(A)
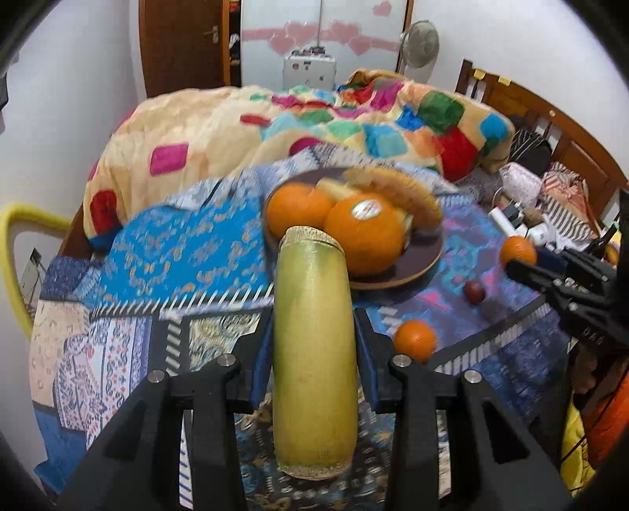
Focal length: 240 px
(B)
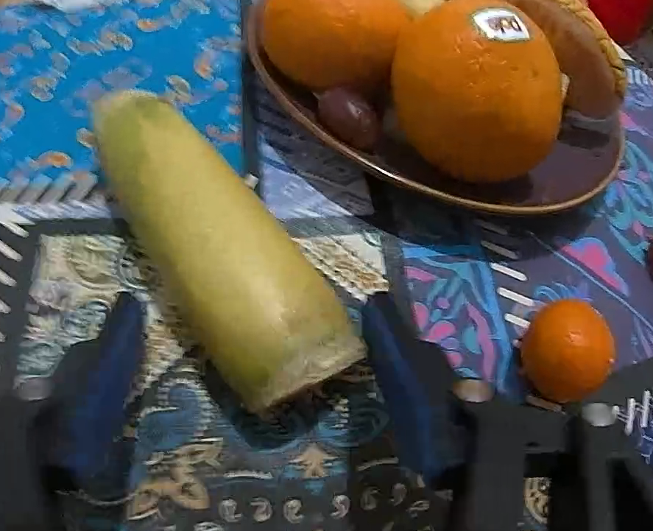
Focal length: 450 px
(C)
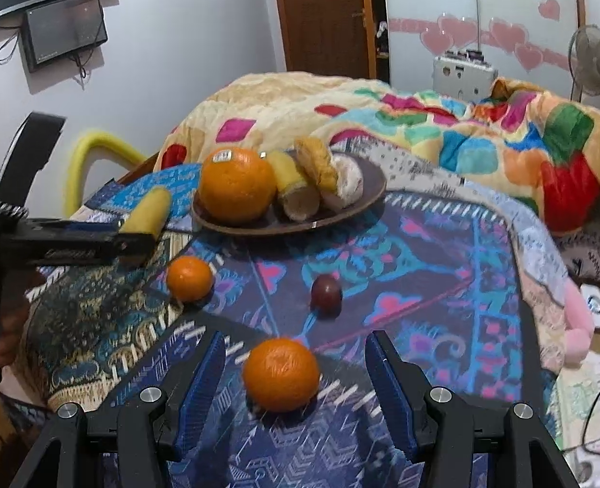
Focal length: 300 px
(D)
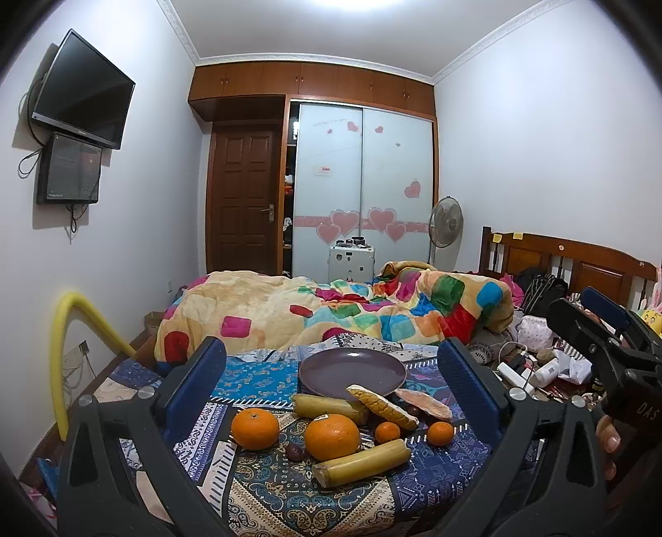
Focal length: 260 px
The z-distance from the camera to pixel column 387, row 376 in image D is 43.6 centimeters.
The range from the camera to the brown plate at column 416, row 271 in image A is 19.8 centimeters.
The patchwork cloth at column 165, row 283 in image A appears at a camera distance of 20.2 centimeters.
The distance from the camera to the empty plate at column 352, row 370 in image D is 46.7 centimeters.
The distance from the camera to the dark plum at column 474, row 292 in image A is 19.5 centimeters.
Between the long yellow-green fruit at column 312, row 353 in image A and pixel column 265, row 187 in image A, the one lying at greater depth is pixel column 265, row 187 in image A.
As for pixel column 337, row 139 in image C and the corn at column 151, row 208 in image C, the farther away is pixel column 337, row 139 in image C.
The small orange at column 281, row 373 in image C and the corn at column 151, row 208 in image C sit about 21.8 centimeters from each other.
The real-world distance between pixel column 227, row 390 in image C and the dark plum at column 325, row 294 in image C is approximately 8.1 centimeters.
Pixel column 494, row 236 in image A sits 26.7 centimeters from the camera.
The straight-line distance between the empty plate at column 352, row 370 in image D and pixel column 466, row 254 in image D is 189.0 centimeters.
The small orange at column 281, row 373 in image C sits 12.3 centimeters from the camera.
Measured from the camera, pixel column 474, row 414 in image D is 7.4 centimeters away.
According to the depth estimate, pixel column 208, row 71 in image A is 169.3 centimeters from the camera.
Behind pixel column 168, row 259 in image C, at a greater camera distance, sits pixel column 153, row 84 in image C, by 108.0 centimeters.
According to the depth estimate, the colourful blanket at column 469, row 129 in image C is 52.8 centimeters from the camera.
